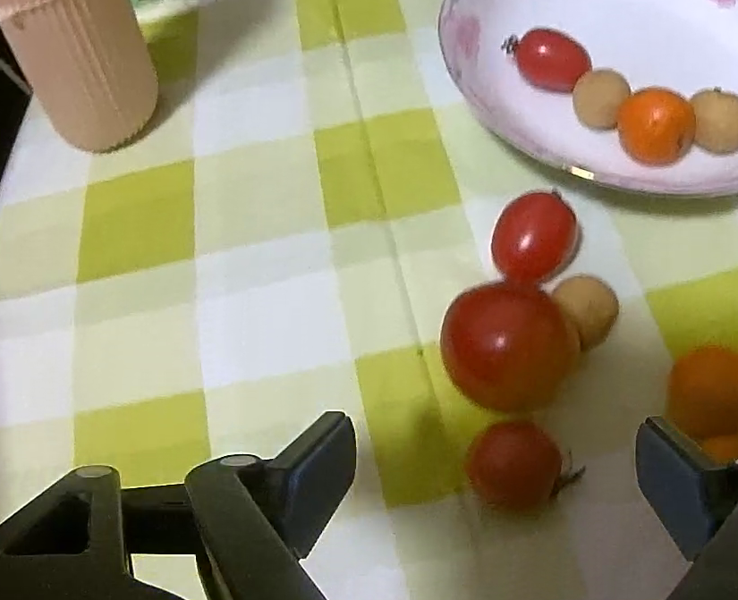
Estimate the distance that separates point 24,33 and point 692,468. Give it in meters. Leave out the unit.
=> 0.271
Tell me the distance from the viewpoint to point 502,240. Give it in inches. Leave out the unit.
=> 9.2
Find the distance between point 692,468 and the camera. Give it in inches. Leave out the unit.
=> 4.0
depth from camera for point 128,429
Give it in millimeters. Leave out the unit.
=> 233
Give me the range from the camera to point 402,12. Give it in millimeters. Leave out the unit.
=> 327
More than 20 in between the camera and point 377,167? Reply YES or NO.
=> NO
